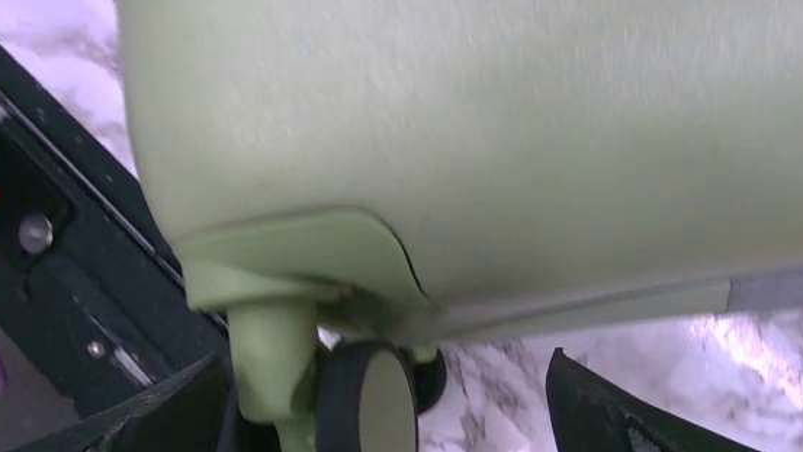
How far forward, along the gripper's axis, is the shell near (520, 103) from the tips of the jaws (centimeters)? Approximately 2.0 cm.
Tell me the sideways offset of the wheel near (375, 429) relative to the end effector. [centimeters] Left by 0.3 cm.
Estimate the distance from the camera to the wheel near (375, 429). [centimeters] Approximately 16.1 cm.
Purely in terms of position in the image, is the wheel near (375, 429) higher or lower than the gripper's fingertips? Lower.
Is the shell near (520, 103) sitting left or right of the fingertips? Right.
